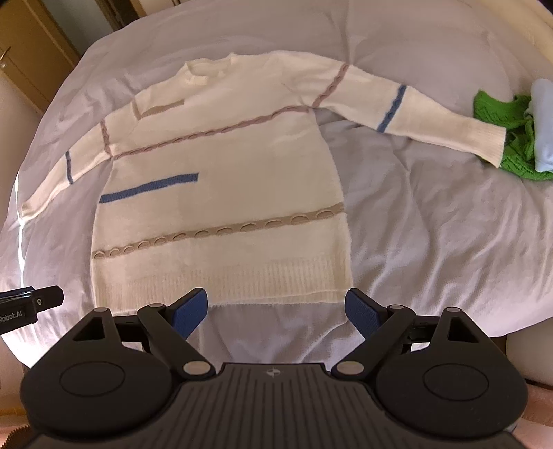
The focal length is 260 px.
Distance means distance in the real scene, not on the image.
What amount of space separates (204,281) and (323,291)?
16.5cm

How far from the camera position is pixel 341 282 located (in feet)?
1.089

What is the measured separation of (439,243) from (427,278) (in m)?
0.060

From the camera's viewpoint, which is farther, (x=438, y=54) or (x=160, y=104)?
(x=160, y=104)

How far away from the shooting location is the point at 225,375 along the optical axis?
55mm

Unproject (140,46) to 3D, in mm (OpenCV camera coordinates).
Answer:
(-504, -704, 659)

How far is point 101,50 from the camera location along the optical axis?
75.2 cm

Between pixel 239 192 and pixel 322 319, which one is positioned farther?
pixel 239 192

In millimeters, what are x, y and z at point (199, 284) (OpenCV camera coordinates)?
(-111, 68, 352)

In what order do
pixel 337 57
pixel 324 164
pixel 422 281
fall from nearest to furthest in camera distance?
pixel 422 281 → pixel 324 164 → pixel 337 57

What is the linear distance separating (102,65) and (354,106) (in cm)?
97.2

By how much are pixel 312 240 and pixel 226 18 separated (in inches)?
32.54

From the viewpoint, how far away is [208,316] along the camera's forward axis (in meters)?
0.348

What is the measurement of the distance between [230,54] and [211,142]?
0.308m

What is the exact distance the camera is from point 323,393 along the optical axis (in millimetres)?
49

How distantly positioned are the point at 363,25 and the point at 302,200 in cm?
53.9

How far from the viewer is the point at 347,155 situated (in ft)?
1.355

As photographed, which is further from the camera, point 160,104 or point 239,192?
point 160,104

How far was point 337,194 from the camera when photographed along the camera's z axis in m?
0.363

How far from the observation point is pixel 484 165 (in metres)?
0.366

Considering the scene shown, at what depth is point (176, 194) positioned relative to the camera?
41.1cm

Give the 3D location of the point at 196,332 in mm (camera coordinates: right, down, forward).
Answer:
(-117, 138, 343)

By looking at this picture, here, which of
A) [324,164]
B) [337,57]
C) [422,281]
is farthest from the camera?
[337,57]
